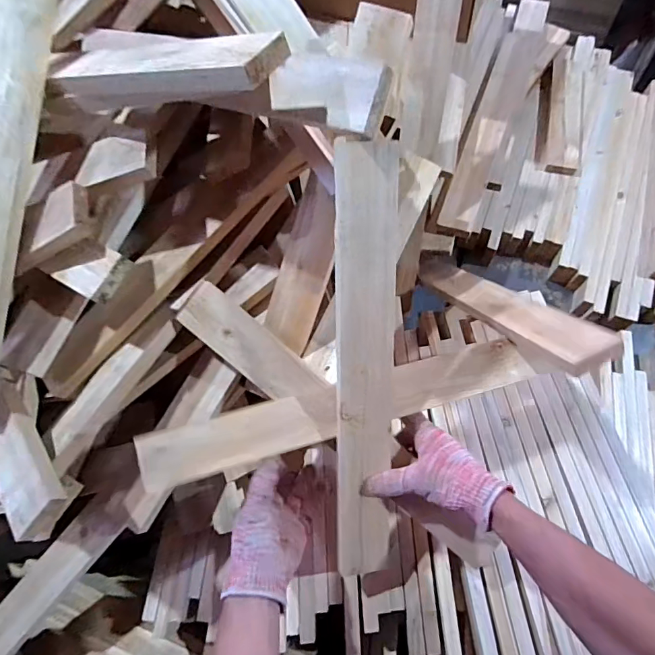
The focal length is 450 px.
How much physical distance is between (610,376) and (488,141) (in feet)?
1.514

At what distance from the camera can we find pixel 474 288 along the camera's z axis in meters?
0.660

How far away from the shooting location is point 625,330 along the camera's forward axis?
2.403 feet

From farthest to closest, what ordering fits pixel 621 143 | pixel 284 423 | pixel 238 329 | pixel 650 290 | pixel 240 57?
pixel 621 143, pixel 650 290, pixel 238 329, pixel 284 423, pixel 240 57

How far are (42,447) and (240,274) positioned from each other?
11.92 inches

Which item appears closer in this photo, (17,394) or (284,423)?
(284,423)

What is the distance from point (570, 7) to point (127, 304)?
145.1 centimetres

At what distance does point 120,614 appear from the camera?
721 millimetres

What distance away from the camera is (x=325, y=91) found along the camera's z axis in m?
0.441

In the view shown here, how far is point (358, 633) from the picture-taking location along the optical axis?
55.0cm

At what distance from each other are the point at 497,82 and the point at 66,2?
27.45 inches

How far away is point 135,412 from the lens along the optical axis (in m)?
0.681

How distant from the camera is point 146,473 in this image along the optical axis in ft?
1.612

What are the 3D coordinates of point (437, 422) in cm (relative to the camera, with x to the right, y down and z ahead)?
(16.1, 14.0, 64.3)

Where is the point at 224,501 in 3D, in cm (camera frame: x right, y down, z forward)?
(-14.1, 24.0, 62.1)

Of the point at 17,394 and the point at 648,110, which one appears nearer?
the point at 17,394

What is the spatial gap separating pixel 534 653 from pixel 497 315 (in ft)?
1.419

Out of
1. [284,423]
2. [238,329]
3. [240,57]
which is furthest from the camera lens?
[238,329]

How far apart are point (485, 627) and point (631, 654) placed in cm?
24.0

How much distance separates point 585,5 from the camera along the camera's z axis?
4.195 ft

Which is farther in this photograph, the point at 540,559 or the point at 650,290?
the point at 650,290

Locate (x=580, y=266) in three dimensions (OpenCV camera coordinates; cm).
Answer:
(45.3, -10.8, 78.5)

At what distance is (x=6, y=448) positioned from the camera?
1.682ft
